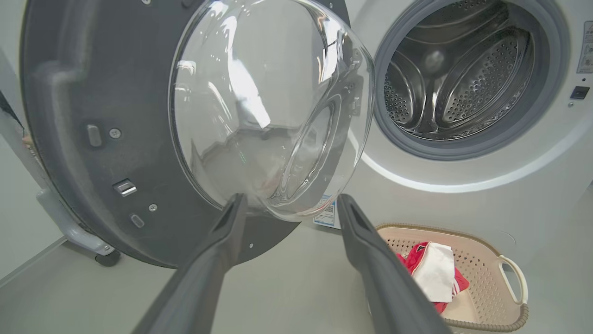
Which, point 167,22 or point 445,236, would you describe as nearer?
point 167,22

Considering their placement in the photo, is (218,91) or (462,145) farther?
(462,145)

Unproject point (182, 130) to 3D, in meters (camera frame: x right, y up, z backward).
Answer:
(-0.098, 0.030, -0.198)

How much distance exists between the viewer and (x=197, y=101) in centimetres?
19.5

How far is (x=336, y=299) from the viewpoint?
20.86 inches

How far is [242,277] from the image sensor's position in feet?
1.93

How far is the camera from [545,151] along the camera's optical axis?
407 millimetres

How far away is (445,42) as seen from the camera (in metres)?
0.64

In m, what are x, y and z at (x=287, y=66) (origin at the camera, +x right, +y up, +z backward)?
(-0.008, 0.101, -0.230)

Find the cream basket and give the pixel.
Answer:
(487,241)

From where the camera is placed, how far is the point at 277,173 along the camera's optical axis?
0.782 feet

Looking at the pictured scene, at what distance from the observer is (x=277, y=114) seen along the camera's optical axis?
0.23 meters

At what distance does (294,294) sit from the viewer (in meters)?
0.54

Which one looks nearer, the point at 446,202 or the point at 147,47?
the point at 147,47

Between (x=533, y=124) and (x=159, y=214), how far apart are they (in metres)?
0.60

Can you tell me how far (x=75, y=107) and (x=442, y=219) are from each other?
661 mm

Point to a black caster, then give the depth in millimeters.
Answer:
(108, 259), 628 millimeters

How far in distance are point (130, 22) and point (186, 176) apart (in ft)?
0.42

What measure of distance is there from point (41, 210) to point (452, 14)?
4.152ft
